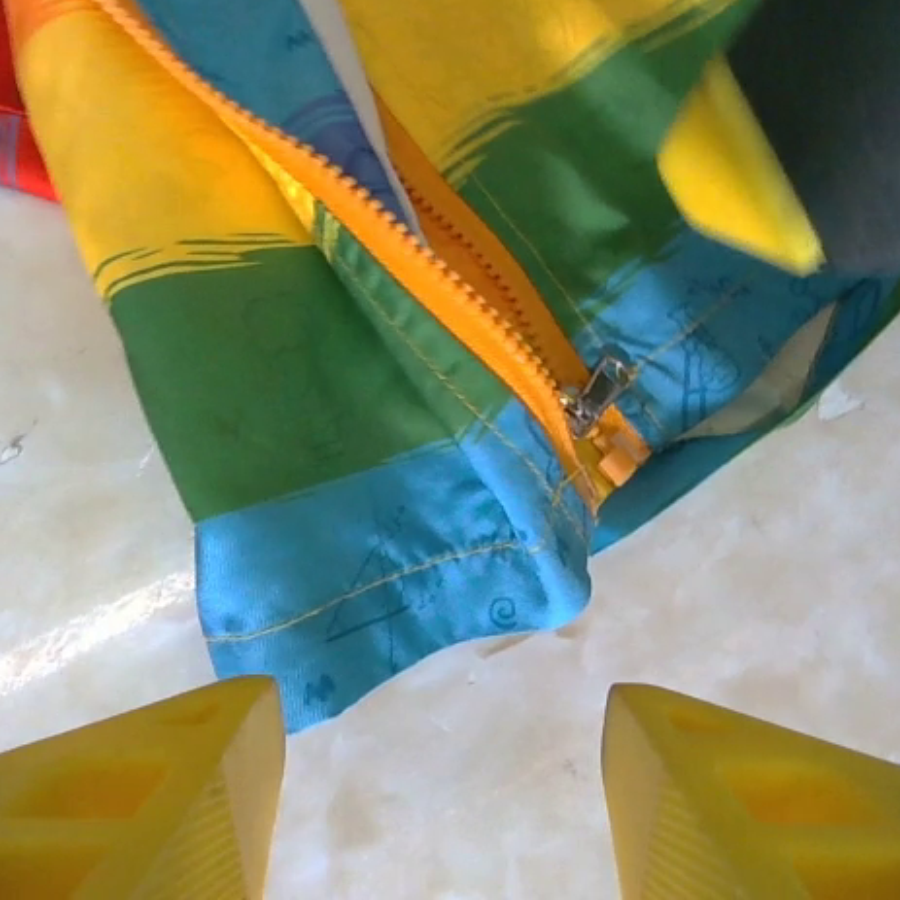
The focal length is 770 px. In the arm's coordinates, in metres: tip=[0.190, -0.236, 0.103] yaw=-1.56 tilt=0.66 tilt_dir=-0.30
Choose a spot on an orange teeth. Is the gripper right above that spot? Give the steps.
Orange teeth: pixel (315, 181)
Where the gripper would land: (371, 663)
Gap right in the image ≈ -0.015 m
Gap up in the image ≈ 0.093 m
Image right, in the arm's axes = (cos(yaw), sin(yaw)) = (cos(-1.56), sin(-1.56)) = (0.011, -1.000)
Image up, in the arm's axes = (-sin(yaw), cos(yaw)) = (1.000, 0.011)
Move = gap right × image right + gap up × image up = -0.015 × (0.011, -1.000) + 0.093 × (1.000, 0.011) = (0.093, 0.016) m
Target = tip + move = (0.190, -0.236) + (0.093, 0.016) = (0.283, -0.220) m
Distance to move = √(0.093² + 0.016²) = 0.094 m
Lined up (within 0.02 m)? 0.094 ≥ 0.02, so no
